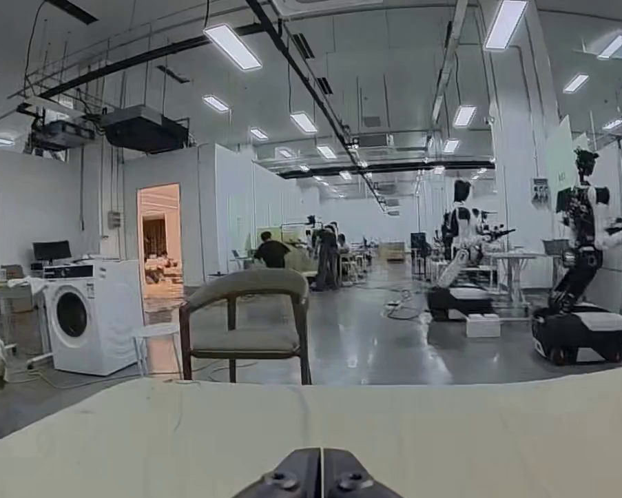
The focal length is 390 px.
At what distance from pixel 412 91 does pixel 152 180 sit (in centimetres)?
596.8

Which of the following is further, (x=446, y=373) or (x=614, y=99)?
(x=614, y=99)

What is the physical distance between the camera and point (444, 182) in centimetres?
766.1

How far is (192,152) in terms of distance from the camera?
24.829ft

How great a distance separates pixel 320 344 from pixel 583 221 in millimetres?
2487

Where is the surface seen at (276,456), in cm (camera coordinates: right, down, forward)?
(-6.7, 38.8, 66.3)

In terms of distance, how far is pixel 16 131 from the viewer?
6.552 m

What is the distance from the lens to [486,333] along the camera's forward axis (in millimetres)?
3238

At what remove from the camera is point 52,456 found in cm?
61.8

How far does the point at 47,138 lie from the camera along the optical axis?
6.354 m

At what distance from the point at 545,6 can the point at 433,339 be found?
242.57 inches

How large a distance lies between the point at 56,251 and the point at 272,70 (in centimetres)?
557.7

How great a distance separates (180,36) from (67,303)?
554.4 cm

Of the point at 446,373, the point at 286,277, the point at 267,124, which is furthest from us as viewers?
the point at 267,124

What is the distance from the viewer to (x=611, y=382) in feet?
2.656

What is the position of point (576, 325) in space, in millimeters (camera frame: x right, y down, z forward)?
(1790, 484, 2195)

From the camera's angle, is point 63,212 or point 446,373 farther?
point 63,212

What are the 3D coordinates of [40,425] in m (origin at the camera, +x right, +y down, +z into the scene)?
(-0.683, 0.424, 0.759)

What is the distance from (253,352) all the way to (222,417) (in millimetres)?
783

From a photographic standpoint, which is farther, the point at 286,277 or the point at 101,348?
the point at 101,348

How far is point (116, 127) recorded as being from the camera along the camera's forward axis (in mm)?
6358

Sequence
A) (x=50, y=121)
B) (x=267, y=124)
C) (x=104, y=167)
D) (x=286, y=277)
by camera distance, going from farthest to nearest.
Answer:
1. (x=267, y=124)
2. (x=104, y=167)
3. (x=50, y=121)
4. (x=286, y=277)

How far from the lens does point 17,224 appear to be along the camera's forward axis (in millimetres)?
5984
